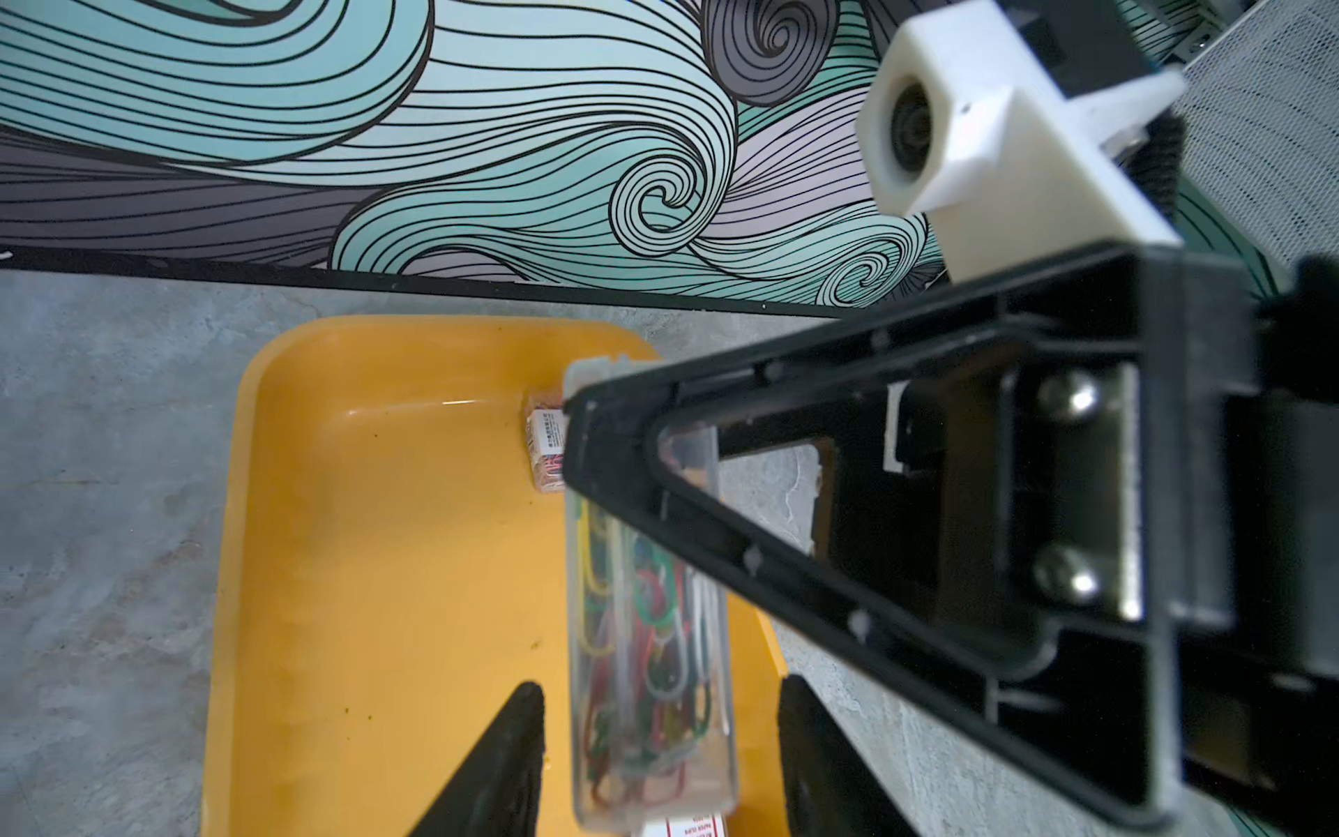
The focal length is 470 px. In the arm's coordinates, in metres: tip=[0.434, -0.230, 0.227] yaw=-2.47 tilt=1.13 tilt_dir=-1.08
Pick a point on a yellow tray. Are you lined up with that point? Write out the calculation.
Yellow tray: at (392, 582)
Where the gripper would land if lowered straight down: (521, 754)
Gap right in the image ~ -0.087 m
Gap up in the image ~ 0.077 m
Image right, in the arm's axes = (cos(yaw), sin(yaw)) = (cos(-2.47), sin(-2.47)) = (-0.783, -0.622)
Image up, in the arm's axes = (-sin(yaw), cos(yaw)) = (0.622, -0.783)
Move = gap right * image right + gap up * image up = -0.087 * (-0.783, -0.622) + 0.077 * (0.622, -0.783) = (0.116, -0.006) m
Target = tip + move = (0.434, -0.230) + (0.116, -0.006) = (0.550, -0.236) m
Length of the move = sqrt(0.116**2 + (-0.006)**2) = 0.116 m
Lined up (within 0.02 m)? 0.116 >= 0.02, so no
